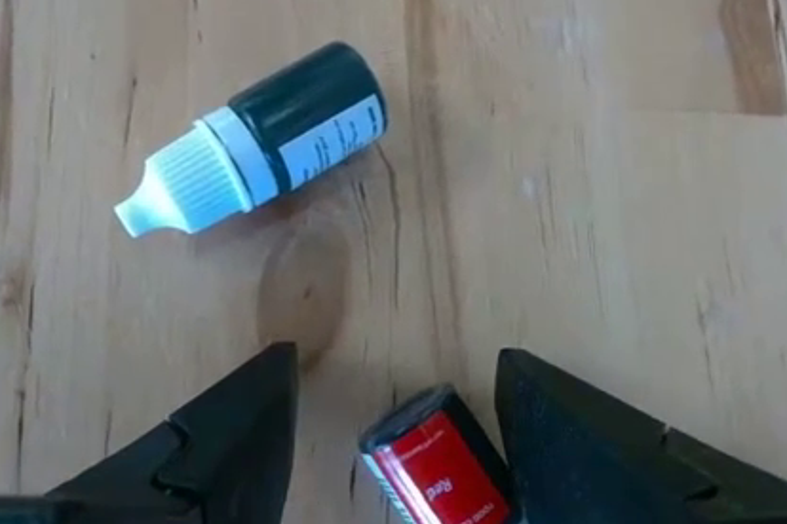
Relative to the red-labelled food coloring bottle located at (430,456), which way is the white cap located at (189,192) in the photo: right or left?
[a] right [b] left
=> b
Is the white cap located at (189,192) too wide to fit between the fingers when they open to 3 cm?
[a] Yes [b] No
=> b
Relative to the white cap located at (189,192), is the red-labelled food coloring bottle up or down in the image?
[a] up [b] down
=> b
